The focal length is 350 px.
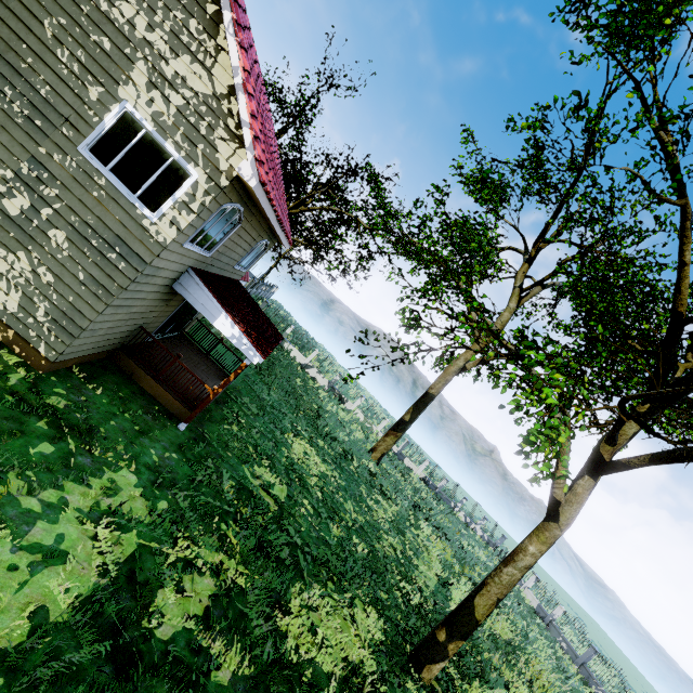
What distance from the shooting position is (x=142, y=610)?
5422 millimetres

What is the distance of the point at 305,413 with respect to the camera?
21.9m

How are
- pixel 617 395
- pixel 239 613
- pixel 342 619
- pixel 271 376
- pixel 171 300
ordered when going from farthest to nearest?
pixel 617 395 → pixel 271 376 → pixel 171 300 → pixel 342 619 → pixel 239 613

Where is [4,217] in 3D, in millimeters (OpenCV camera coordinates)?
(-7006, -2653, 7105)

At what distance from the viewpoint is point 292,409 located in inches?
785

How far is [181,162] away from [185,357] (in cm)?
770

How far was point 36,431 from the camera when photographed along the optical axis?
6.43 metres

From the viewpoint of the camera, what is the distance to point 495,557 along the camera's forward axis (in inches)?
1375

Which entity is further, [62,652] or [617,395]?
[617,395]

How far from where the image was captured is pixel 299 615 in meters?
8.05

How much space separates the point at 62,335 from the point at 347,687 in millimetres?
9713

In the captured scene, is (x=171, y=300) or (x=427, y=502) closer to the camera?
(x=171, y=300)

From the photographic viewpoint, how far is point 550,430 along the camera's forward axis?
6988 millimetres

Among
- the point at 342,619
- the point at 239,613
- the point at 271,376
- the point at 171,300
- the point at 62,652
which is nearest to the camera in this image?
the point at 62,652

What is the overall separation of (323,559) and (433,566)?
1038 cm

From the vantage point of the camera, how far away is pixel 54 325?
293 inches

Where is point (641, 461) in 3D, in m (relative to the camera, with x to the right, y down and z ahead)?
(8.24, 3.22, 9.67)

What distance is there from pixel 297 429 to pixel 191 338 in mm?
6949

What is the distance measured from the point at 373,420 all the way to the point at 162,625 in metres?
36.5

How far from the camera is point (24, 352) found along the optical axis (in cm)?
748

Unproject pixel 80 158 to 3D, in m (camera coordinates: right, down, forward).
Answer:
(-5.44, -3.84, 7.09)

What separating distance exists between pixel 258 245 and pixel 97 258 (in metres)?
6.70

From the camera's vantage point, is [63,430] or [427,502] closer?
[63,430]
